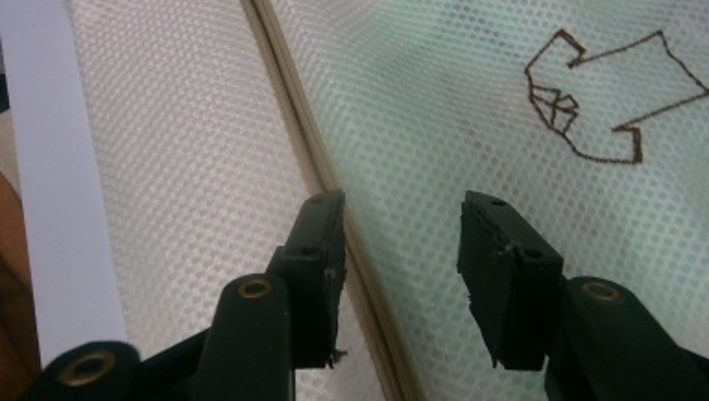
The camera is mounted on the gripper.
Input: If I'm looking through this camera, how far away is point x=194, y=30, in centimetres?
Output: About 18.3 cm.
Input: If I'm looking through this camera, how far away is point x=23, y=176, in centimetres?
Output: About 16.7 cm.
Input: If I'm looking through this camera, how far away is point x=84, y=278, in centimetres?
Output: About 15.5 cm.
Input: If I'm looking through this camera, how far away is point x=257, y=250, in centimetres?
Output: About 14.4 cm.
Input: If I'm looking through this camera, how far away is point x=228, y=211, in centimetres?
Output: About 15.5 cm.
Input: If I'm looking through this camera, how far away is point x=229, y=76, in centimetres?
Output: About 17.5 cm.
